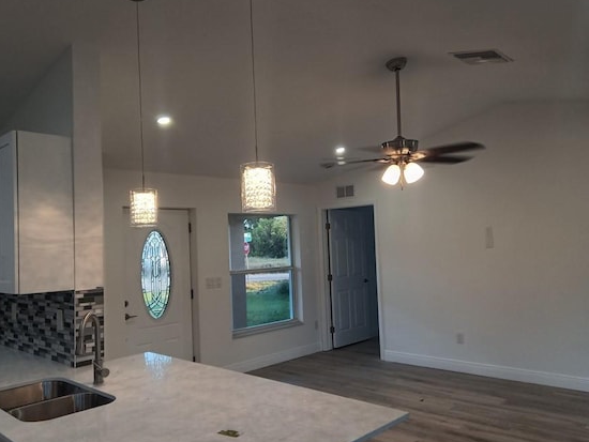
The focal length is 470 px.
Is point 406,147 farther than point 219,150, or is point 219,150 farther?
point 219,150

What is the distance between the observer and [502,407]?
13.8 ft

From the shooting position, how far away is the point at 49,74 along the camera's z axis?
9.87 ft

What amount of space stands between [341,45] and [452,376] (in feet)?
12.8

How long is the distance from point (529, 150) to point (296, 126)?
8.09 feet

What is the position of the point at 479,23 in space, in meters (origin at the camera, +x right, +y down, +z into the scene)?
(1.09, -1.17, 2.80)

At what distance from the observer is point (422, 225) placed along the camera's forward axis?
5.73 meters

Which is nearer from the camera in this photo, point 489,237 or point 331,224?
point 489,237

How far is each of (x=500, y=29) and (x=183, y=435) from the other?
9.24 feet

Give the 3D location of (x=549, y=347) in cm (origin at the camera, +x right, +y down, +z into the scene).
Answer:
(259, 128, 480)

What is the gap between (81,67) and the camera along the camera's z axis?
2.79 meters

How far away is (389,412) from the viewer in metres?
1.79

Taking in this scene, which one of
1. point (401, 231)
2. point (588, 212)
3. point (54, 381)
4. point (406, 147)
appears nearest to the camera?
point (54, 381)

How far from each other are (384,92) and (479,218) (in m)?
2.09

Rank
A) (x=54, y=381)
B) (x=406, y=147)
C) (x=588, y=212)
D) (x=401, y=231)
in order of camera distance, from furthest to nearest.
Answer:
(x=401, y=231) > (x=588, y=212) > (x=406, y=147) > (x=54, y=381)

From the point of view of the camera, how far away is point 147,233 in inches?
195

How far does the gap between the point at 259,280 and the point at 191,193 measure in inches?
61.2

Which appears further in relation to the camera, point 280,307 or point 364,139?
point 280,307

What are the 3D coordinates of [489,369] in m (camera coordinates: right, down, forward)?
(2.15, 1.64, 5.18)

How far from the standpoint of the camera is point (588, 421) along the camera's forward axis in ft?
12.6

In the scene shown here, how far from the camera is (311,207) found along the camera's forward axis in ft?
22.1

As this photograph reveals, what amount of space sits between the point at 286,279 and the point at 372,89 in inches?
129

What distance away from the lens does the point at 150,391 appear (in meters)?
2.13
